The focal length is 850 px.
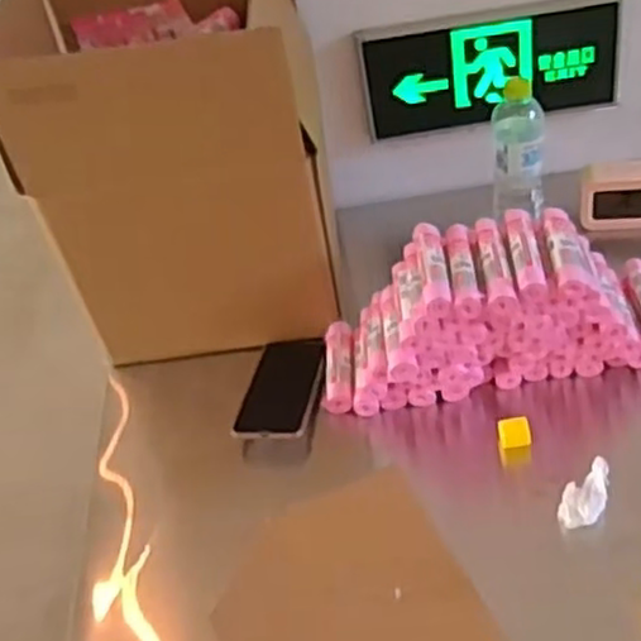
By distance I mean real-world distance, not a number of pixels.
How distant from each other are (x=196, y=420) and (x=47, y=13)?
0.513 m

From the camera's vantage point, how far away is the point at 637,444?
0.886 meters

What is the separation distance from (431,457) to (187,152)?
43.8 centimetres

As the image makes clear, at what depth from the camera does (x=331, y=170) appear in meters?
1.236

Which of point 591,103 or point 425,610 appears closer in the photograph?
point 425,610

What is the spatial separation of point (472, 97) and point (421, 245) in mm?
360

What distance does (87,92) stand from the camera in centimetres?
85.4

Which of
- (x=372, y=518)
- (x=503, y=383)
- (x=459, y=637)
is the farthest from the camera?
(x=503, y=383)

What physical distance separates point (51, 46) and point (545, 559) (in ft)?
2.725

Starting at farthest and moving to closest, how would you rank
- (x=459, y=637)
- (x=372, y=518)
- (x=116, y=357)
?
1. (x=116, y=357)
2. (x=372, y=518)
3. (x=459, y=637)

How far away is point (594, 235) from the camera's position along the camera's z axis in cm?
116.9

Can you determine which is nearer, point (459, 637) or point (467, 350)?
point (459, 637)

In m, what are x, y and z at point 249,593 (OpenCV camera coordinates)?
(-0.064, 0.257, 0.804)

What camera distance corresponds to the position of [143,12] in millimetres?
1084

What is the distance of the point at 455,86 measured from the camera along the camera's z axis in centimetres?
116.7

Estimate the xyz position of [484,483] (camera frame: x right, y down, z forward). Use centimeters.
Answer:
(20.2, 20.0, 102.1)

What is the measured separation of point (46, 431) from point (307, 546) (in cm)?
123.3

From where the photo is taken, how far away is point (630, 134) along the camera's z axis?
1.228 metres

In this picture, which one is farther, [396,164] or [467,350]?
[396,164]

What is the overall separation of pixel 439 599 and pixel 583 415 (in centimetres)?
32.4

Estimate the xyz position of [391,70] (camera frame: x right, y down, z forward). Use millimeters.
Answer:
(98, -332, 1153)

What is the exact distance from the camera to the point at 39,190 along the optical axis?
36.26 inches

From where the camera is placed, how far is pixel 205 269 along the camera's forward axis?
3.273 feet
